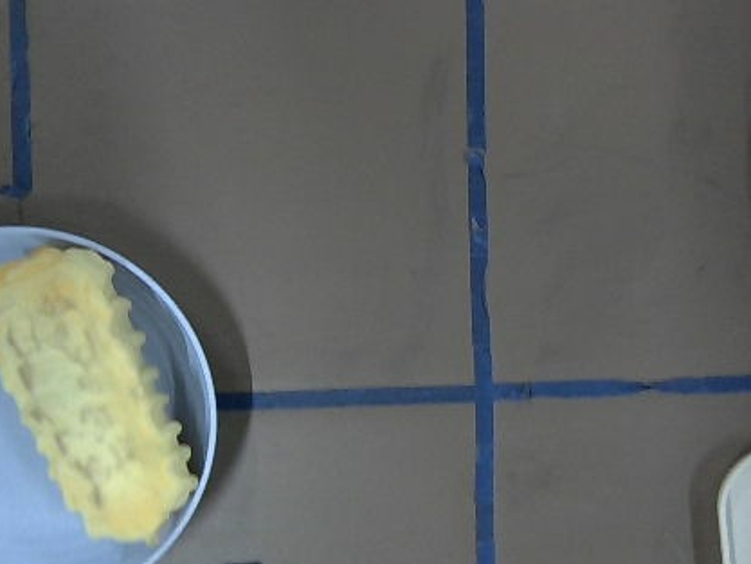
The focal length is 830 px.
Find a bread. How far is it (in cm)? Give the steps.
Pixel: (71, 364)
Endpoints: (26, 256), (153, 541)
Apparent size = sqrt((153 - 26)^2 + (541 - 256)^2) = 312 px
Real size: about 15.6 cm
Distance = focal length * real size / apparent size = 830 * 15.6 / 312 = 41.5 cm
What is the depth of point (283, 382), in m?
0.456
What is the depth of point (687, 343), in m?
0.467
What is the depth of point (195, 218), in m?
0.451
